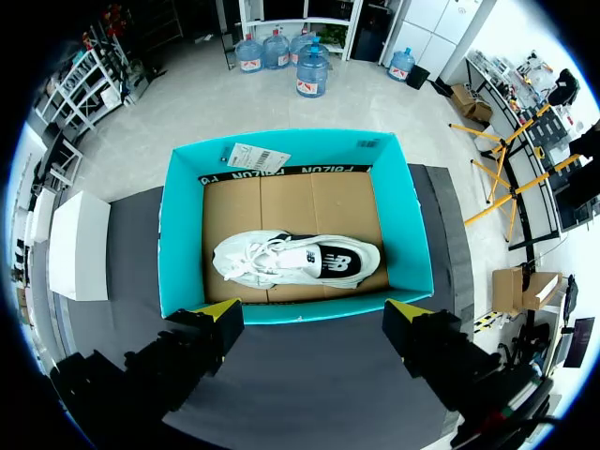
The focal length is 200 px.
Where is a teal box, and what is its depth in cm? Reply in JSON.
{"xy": [197, 161], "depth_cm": 31.4}
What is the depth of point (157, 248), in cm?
36.8
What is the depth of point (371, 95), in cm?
158.0
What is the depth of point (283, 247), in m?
0.304
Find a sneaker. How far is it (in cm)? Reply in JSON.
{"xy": [261, 260], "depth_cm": 30.1}
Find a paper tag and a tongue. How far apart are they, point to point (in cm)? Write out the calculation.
Paper tag: pixel (248, 157), depth ≈ 33.6 cm
Tongue: pixel (305, 258), depth ≈ 30.1 cm
Difference in the image plane ≈ 21.0 cm
Depth difference = 33.6 - 30.1 = 3.5 cm
Distance = √(difference in the image plane² + depth difference²) = √(21.0² + 3.5²) = 21.3 cm
